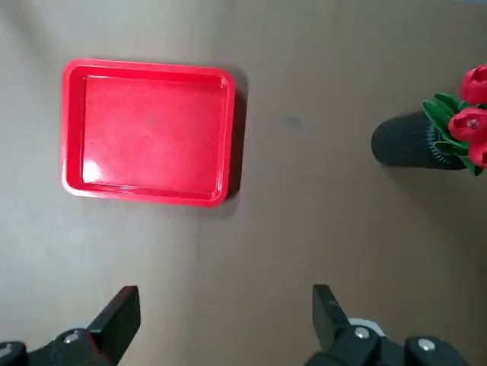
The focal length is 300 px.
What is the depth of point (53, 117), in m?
0.597
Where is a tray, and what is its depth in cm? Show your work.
Position in the image: (148, 126)
Edge pixels: (63, 126), (230, 138)
Span in the image = √((230 - 63)² + (138 - 126)²) = 167 px
True span ≈ 32.7 cm
Distance = focal length · true span / span in the image = 300 · 32.7 / 167 = 58.7 cm
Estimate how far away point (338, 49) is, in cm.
57.2
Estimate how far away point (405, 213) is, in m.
0.597
